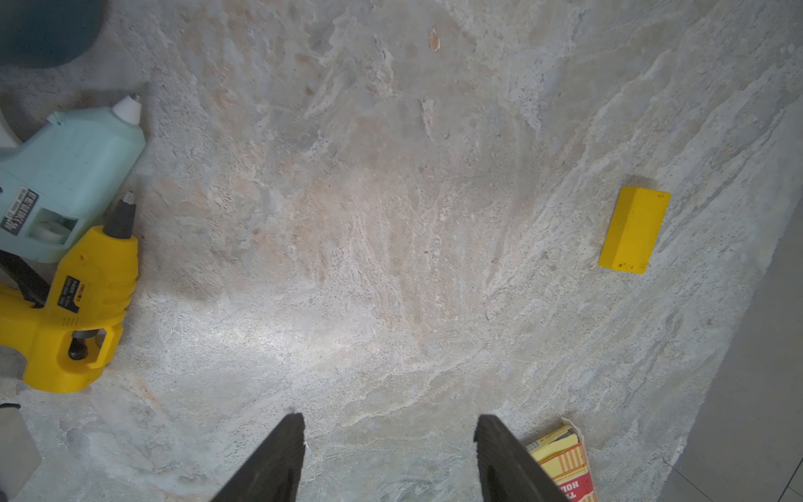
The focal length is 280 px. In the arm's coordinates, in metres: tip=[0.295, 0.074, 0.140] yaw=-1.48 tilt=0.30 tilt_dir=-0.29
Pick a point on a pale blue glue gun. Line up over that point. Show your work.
Pale blue glue gun: pixel (62, 173)
Going straight down, the gripper lands at: (372, 302)
Offset right in the image ~ -0.177 m
Offset up in the image ~ 0.084 m
Image right, in the arm's axes = (cos(yaw), sin(yaw)) = (cos(-1.48), sin(-1.48)) = (0.091, -0.996)
Image up, in the arm's axes = (-sin(yaw), cos(yaw)) = (0.996, 0.091)
Move = offset right * image right + offset up * image up = -0.177 * (0.091, -0.996) + 0.084 * (0.996, 0.091) = (0.068, 0.184) m
Target = tip + move = (0.295, 0.074) + (0.068, 0.184) = (0.363, 0.258) m
Distance to move = sqrt(0.068**2 + 0.184**2) = 0.196 m
Lined up before the move (within 0.02 m)? 0.196 >= 0.02, so no
